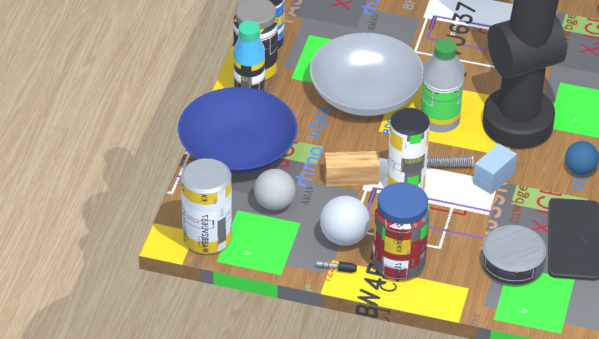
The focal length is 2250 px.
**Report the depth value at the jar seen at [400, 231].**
Roughly 2.91 m

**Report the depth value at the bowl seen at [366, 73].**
Roughly 3.27 m

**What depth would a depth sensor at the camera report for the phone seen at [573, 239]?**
Roughly 3.03 m

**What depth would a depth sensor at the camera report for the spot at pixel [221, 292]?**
Roughly 4.12 m

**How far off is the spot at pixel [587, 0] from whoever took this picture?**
Roughly 3.40 m

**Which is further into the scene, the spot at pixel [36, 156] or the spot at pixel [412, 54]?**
The spot at pixel [36, 156]

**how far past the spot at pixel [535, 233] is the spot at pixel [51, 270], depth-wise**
Roughly 1.16 m

